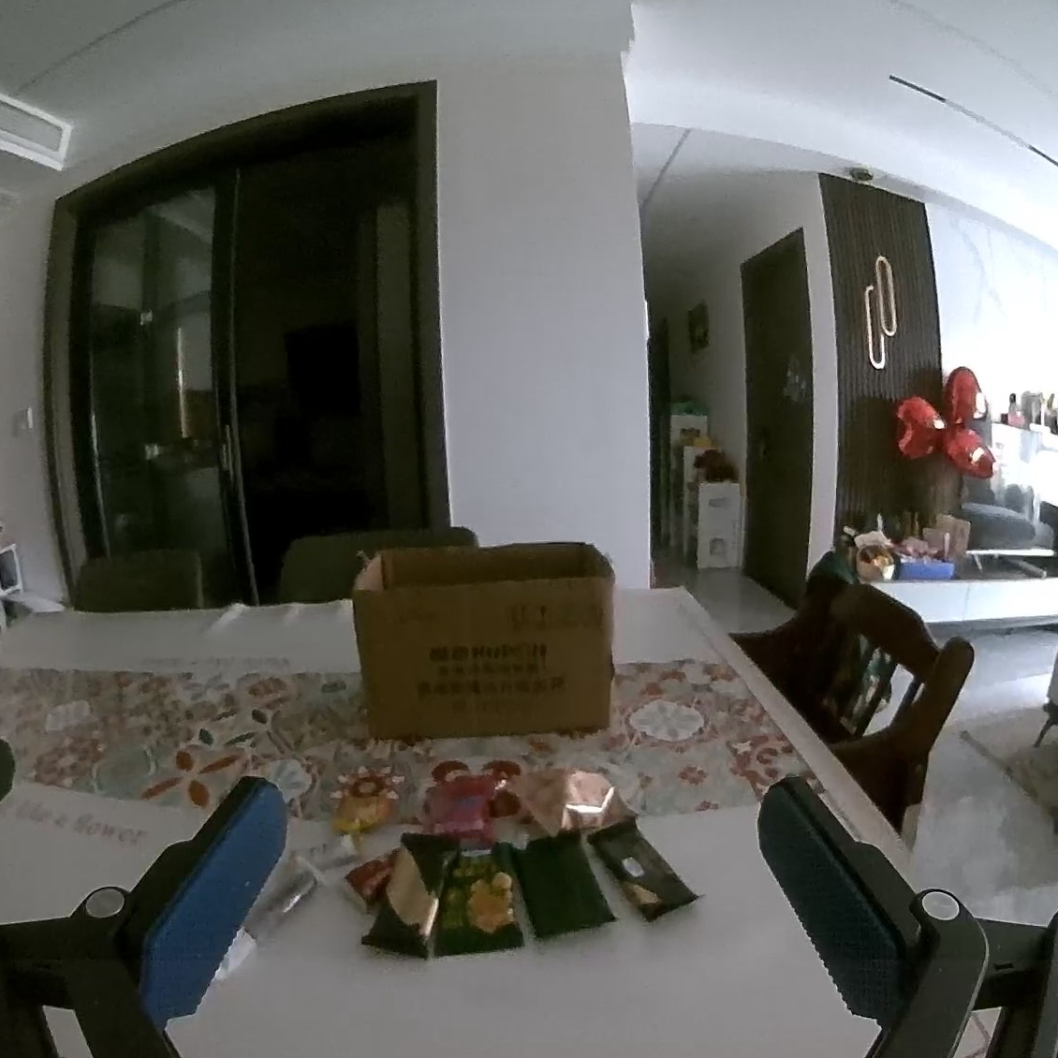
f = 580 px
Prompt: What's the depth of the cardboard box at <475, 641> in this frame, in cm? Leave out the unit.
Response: 49.6

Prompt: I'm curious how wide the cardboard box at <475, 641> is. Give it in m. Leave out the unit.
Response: 0.223

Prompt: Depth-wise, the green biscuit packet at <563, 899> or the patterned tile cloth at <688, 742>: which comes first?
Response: green biscuit packet

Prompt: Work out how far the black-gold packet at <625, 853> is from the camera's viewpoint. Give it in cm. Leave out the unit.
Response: 35.7

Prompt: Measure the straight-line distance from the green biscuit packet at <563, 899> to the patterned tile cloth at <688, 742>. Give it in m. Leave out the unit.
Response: 0.229

